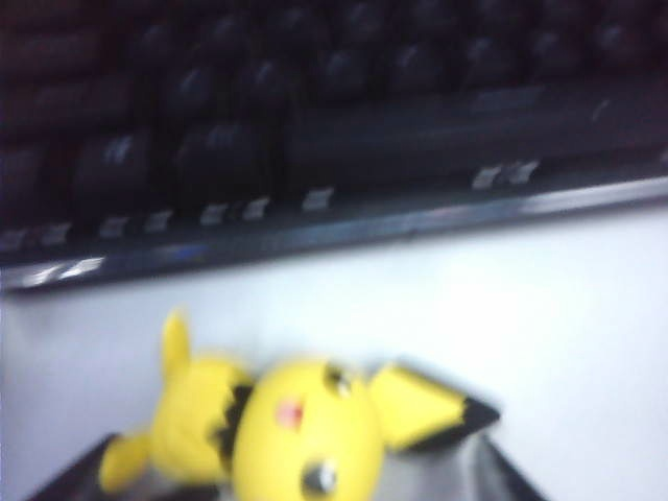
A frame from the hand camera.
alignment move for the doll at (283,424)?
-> left 1 mm; up 13 mm
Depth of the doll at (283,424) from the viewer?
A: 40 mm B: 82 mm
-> B
